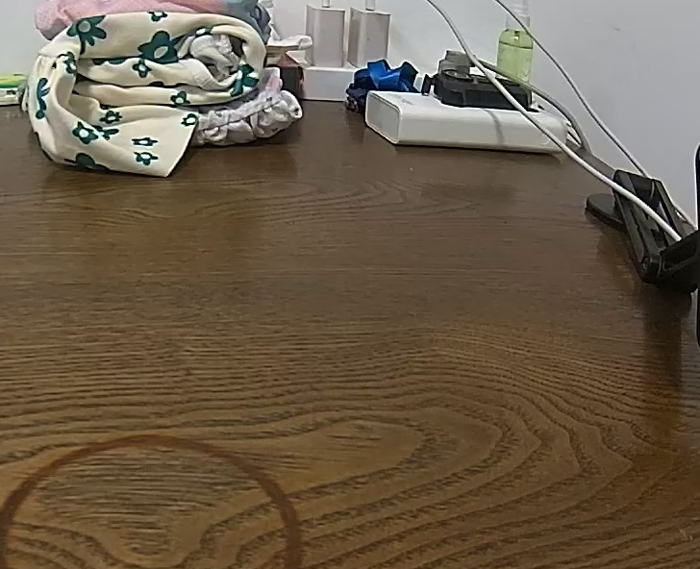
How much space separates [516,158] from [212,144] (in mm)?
227

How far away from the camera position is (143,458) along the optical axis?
19.1cm

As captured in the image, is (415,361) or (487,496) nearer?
(487,496)

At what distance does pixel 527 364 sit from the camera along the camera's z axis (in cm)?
26.5

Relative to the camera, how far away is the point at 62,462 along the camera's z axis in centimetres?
18.5

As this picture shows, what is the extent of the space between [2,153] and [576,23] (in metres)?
0.572

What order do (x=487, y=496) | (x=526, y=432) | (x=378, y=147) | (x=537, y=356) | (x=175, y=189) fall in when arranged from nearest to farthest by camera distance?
1. (x=487, y=496)
2. (x=526, y=432)
3. (x=537, y=356)
4. (x=175, y=189)
5. (x=378, y=147)

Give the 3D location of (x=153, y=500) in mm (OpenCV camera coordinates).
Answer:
(-51, 57, 177)

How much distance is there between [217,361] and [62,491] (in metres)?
0.078

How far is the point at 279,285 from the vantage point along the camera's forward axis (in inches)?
11.68

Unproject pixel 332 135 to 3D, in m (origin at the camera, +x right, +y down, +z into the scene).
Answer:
(-0.010, -0.112, 0.529)

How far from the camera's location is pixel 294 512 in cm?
18.0

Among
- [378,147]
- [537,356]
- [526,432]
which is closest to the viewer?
[526,432]

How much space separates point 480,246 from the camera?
0.361m

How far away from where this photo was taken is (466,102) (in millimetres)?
537

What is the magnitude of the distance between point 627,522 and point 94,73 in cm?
38.8

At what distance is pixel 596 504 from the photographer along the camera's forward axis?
199 mm

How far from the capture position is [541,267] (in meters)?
0.349

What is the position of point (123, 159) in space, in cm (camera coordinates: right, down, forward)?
(-12.9, -7.6, 40.0)

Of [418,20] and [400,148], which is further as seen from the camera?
[418,20]

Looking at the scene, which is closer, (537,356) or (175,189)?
(537,356)

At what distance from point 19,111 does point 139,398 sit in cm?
45.0

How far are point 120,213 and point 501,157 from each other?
29.8cm
